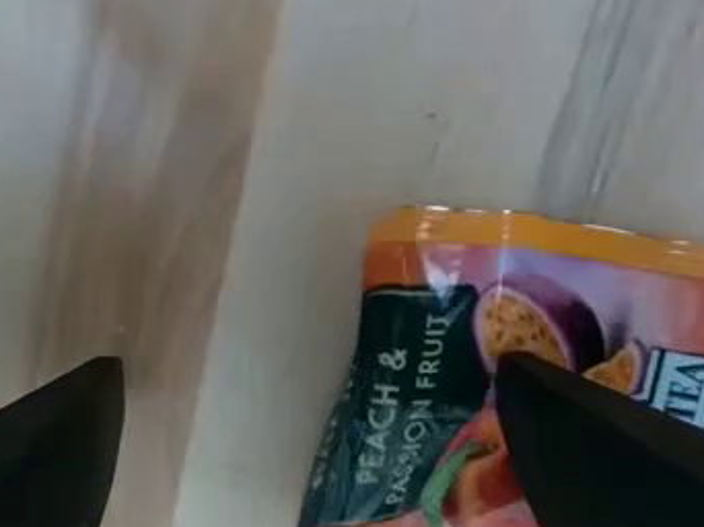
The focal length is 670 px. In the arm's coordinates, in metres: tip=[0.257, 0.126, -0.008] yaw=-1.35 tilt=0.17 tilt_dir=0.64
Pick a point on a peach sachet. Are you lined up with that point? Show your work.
Peach sachet: at (416, 406)
Spot straight below the gripper: (316, 388)
Gap right in the picture: about 0.016 m
Gap up in the picture: about -0.003 m
Picture right, in the arm's axes = (cos(yaw), sin(yaw)) = (cos(-1.35), sin(-1.35)) = (0.219, -0.976)
Picture up, in the arm's axes = (-sin(yaw), cos(yaw)) = (0.976, 0.219)
Move = gap right * picture right + gap up * picture up = 0.016 * (0.219, -0.976) + (-0.003) * (0.976, 0.219) = (0.001, -0.016) m
Target = tip + move = (0.257, 0.126) + (0.001, -0.016) = (0.258, 0.110) m
Distance to move = sqrt(0.001^2 + (-0.016)^2) = 0.016 m
Lined up (within 0.02 m)? 0.016 < 0.02, so yes
